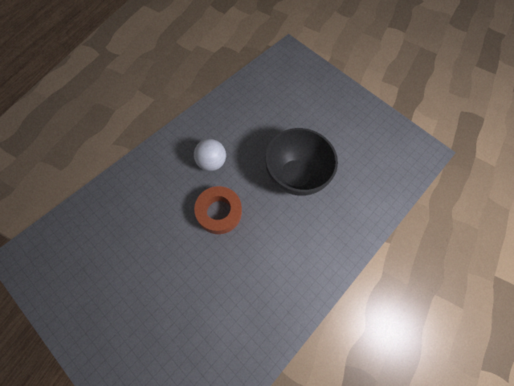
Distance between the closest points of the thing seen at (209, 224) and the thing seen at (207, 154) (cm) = 2.4
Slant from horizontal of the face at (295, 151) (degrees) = 45
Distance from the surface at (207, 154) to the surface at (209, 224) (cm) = 8.9
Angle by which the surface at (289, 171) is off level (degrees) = 0
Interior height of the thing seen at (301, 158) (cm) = 4.2
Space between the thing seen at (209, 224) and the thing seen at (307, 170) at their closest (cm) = 4.7
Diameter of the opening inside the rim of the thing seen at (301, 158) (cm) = 8.6
